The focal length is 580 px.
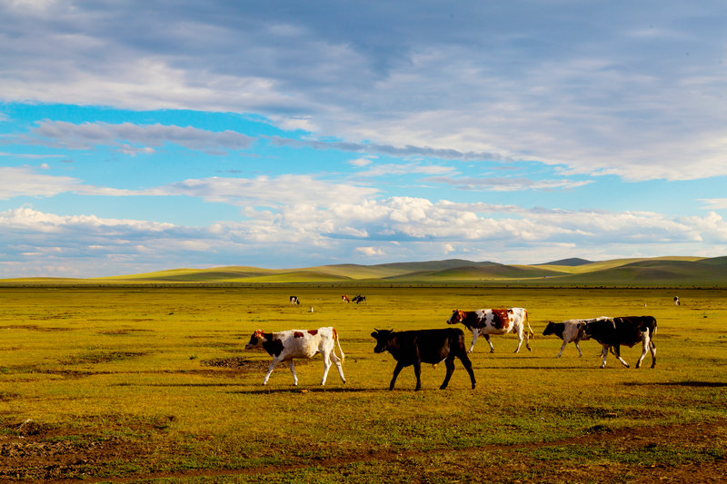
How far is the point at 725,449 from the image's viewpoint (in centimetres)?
1184

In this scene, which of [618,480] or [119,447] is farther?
[119,447]

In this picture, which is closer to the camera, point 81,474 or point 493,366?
point 81,474

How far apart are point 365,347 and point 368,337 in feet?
15.5

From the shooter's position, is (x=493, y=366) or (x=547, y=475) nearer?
(x=547, y=475)

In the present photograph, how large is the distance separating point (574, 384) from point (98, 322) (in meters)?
38.6

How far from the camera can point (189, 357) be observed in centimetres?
2622

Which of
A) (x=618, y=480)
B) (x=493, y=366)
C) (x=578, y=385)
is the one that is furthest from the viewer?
(x=493, y=366)

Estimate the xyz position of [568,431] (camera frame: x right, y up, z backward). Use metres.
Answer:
(4.69, -4.34, -13.30)

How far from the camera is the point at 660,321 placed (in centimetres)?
4619

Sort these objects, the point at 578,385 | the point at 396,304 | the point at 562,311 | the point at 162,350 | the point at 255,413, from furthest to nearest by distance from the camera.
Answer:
the point at 396,304
the point at 562,311
the point at 162,350
the point at 578,385
the point at 255,413

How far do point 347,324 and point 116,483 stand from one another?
108 feet

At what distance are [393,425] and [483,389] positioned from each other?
17.8ft

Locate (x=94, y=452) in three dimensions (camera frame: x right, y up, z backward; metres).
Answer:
(-5.62, -4.40, -12.13)

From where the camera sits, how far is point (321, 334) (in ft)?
63.2

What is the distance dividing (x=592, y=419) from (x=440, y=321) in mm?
32800

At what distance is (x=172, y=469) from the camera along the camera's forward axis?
36.4ft

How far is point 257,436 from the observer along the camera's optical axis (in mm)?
13156

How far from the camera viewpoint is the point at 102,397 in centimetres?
1769

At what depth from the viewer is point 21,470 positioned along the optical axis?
36.1 ft

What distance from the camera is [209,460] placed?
11484 millimetres

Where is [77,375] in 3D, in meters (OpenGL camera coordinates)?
(-10.69, -5.00, -21.75)

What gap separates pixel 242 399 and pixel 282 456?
231 inches
